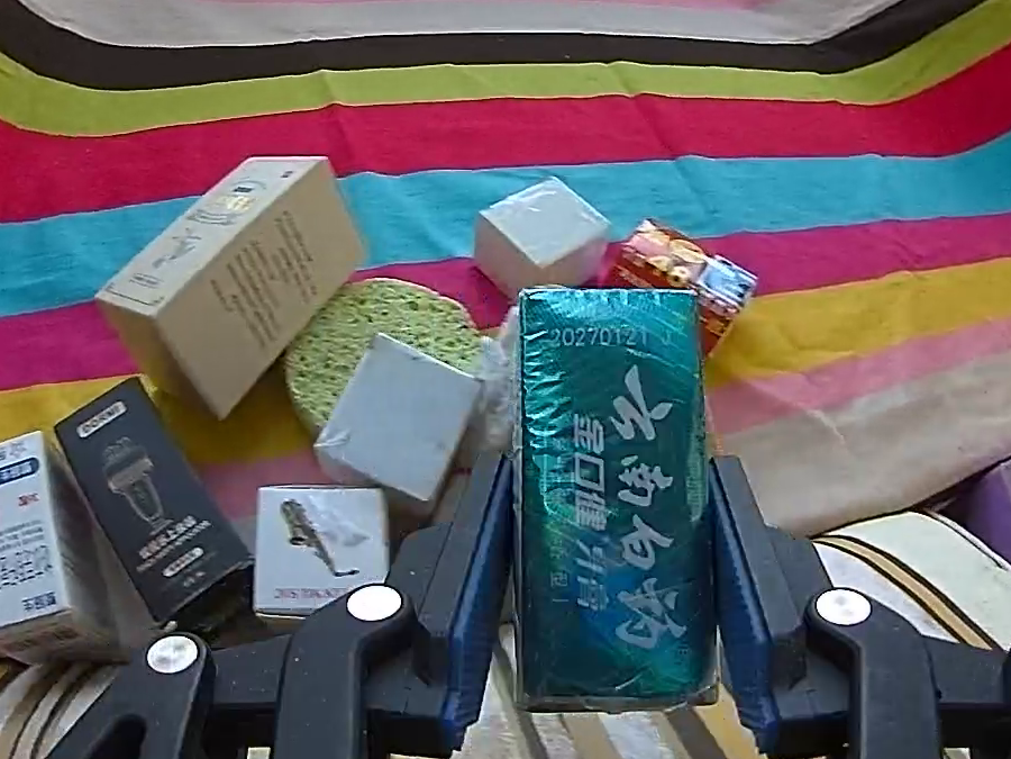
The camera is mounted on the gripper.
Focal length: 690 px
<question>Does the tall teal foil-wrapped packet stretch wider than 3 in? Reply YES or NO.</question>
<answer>NO</answer>
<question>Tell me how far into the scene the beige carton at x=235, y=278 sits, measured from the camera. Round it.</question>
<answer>8 in</answer>
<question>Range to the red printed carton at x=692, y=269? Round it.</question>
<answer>12 in</answer>
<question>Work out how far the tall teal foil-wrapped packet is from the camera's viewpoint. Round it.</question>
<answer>4 in</answer>
